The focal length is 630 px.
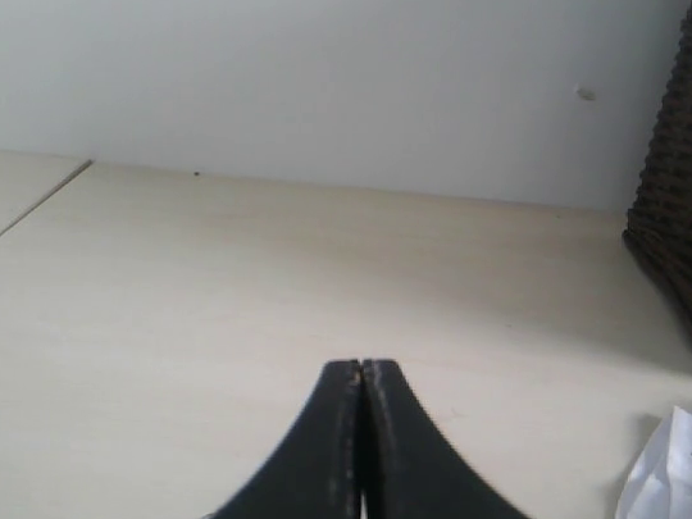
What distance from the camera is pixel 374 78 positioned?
639mm

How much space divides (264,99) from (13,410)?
1.301 ft

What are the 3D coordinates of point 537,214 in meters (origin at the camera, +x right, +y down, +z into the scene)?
(0.205, -0.048, 0.670)

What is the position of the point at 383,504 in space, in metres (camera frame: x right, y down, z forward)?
(0.004, 0.028, 0.075)

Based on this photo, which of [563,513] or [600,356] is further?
[600,356]

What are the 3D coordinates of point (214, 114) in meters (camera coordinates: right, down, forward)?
(-0.143, -0.158, 0.686)

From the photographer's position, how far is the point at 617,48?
0.590m

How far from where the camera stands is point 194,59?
2.154 ft

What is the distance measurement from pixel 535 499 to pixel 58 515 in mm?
252

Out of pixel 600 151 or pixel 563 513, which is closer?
pixel 563 513

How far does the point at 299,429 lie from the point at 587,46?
60.0cm

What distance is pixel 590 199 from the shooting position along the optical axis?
0.675 m

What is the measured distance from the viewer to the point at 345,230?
0.618m

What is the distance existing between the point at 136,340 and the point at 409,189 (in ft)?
1.162

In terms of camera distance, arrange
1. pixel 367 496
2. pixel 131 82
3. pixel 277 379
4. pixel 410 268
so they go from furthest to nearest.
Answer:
pixel 131 82 → pixel 410 268 → pixel 277 379 → pixel 367 496

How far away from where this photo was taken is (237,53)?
64.6 centimetres

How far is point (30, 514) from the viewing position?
33.3 centimetres

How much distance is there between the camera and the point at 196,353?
44.8 centimetres

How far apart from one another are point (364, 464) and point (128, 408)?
1.100 ft

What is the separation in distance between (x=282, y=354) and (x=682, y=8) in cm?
47.1

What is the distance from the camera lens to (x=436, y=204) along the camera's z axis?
0.680 m

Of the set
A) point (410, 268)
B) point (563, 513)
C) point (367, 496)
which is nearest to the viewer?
point (367, 496)

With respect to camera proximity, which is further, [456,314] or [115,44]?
[115,44]
